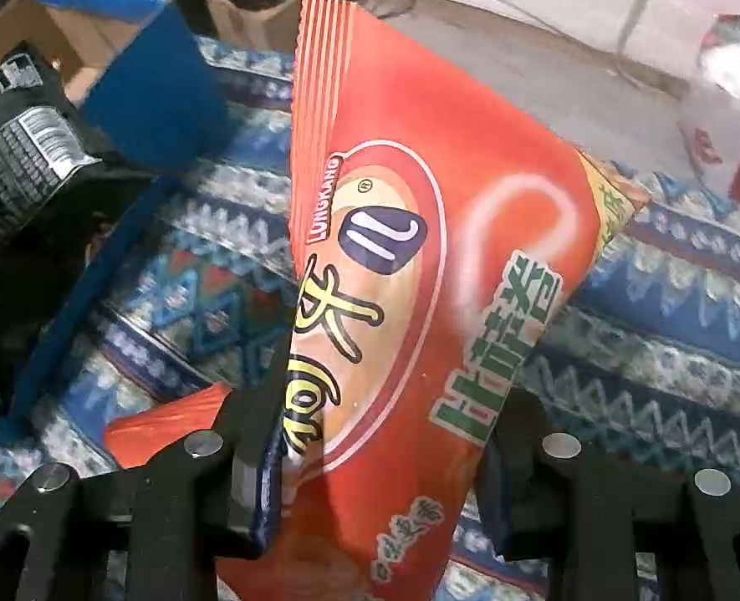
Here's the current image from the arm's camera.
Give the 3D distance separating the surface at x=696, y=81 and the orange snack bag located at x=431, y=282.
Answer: 64.6 cm
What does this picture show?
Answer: It shows a red-orange snack packet between the two black fingers of your gripper, over a patterned blue cloth with a blue box on the left.
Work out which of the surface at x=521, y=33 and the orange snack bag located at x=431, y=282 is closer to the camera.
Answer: the orange snack bag located at x=431, y=282
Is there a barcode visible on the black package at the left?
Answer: Yes, there is.
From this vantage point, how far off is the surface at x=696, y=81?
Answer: I'd estimate 51.5 cm.
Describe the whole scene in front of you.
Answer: Your black gripper is holding a red-orange, pointed snack packet with Chinese writing and a Lungkang label above a blue and white patterned cloth. Another red-orange piece of packaging lies on the cloth behind the gripper, and a blue box with a black package is on the left. Part of a brown box and a pale floor can be seen at the top.
